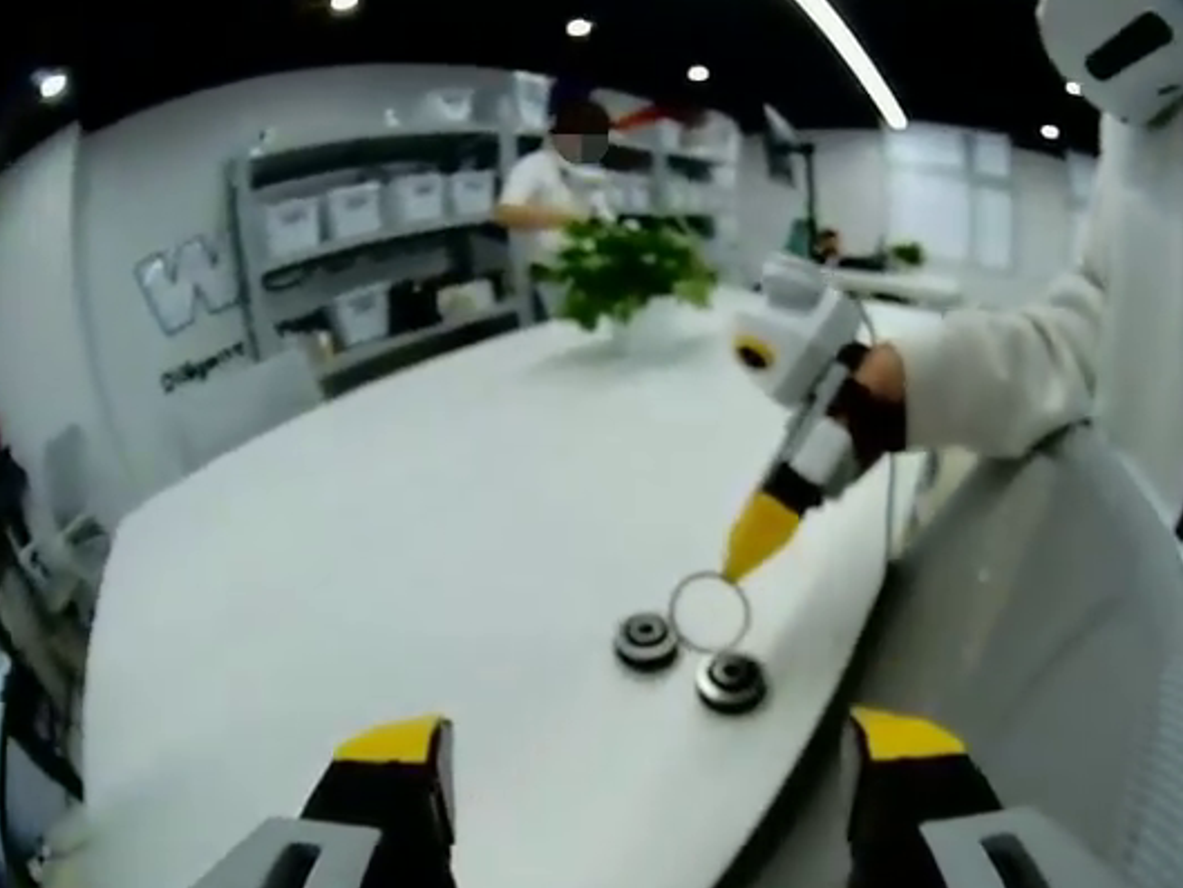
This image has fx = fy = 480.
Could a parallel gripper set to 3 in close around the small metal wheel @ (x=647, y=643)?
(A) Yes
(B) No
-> A
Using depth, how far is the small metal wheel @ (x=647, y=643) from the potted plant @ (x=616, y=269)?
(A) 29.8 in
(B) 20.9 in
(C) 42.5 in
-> A
